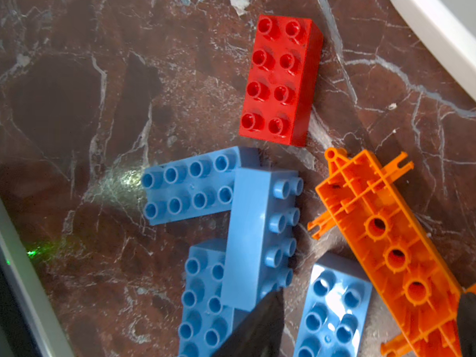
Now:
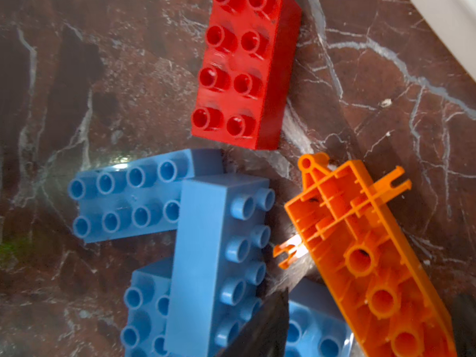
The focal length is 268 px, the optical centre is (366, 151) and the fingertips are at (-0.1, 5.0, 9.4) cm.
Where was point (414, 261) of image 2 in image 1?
[420, 228]
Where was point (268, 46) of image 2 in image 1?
[300, 65]
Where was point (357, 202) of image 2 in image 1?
[372, 182]
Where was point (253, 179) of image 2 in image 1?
[286, 170]
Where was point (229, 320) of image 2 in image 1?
[270, 281]
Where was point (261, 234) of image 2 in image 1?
[293, 214]
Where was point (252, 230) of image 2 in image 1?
[287, 210]
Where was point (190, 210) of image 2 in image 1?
[241, 191]
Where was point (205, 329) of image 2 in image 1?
[253, 286]
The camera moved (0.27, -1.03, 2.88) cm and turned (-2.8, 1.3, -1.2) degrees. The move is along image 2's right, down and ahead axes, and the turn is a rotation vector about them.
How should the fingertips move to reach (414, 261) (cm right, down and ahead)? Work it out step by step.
Same point in image 1: (420, 228)
Lens distortion: small
Without the rotation = (420, 228) rotated by (2.8, -1.3, 1.2) degrees = (412, 215)
Disparity in y = 215 - 261 = -46 px
Pixels from centre = 215 - 151 = 64 px
Depth = (focal length * move down - pixels from centre * move ahead) / disparity = (268 * (-1.03) - 64 * 2.88) / (-46) = (-276.04 - 184.32) / (-46) = -460.36 / (-46) = 10.0 cm
Right of the camera: about 1.8 cm
Down from the camera: about 3.9 cm
Offset = (right, down, depth) - fingertips = (1.8, 3.9, 10.0) - (-0.1, 5.0, 9.4) = (1.9, -1.1, 0.6) cm
Between the fingers? maybe
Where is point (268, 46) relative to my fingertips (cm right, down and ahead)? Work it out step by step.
Same point in image 1: (300, 65)
Lens distortion: small
Without the rotation = (300, 65) rotated by (2.8, -1.3, 1.2) degrees = (294, 48)
Disparity in x = 294 - 268 = 26 px
Pixels from centre = 294 - 366 = -72 px
Depth = (focal length * move right - pixels from centre * move ahead) / disparity = (268 * 0.27 - (-72) * 2.88) / 26 = (72.36 - (-207.36)) / 26 = 279.72 / 26 = 10.8 cm
Right of the camera: about -3.9 cm
Down from the camera: about -3.9 cm
Offset = (right, down, depth) - fingertips = (-3.9, -3.9, 10.8) - (-0.1, 5.0, 9.4) = (-3.8, -8.9, 1.4) cm
Between the fingers? no
